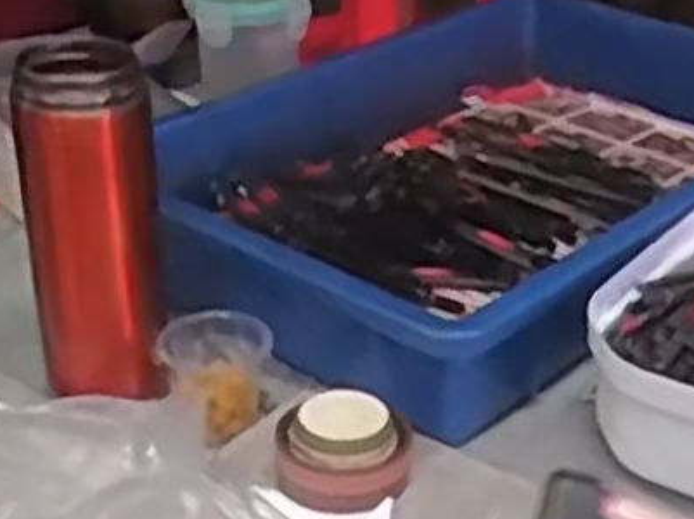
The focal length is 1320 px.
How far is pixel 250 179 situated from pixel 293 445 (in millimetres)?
261

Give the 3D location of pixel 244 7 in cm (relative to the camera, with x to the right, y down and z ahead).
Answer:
(-6.6, -16.5, 88.8)

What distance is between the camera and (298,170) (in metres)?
0.787

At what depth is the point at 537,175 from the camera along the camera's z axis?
2.670 feet

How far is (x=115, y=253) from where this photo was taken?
2.019 feet

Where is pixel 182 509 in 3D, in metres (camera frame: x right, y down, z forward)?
(-0.055, 0.085, 0.447)

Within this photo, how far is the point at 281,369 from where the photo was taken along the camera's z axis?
675 millimetres

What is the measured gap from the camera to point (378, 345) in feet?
2.009

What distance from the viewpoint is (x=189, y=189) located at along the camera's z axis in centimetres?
79.0

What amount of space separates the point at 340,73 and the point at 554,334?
31.6 cm

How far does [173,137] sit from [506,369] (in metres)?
0.263

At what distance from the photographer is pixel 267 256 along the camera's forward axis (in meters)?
0.636

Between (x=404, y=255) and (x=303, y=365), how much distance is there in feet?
0.334

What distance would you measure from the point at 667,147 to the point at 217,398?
0.445 meters

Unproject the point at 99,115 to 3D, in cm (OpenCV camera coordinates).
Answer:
(-10.5, -6.1, 57.8)

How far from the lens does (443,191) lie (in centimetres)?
78.4

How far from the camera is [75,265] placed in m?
0.614

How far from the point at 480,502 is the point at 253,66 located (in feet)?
1.478
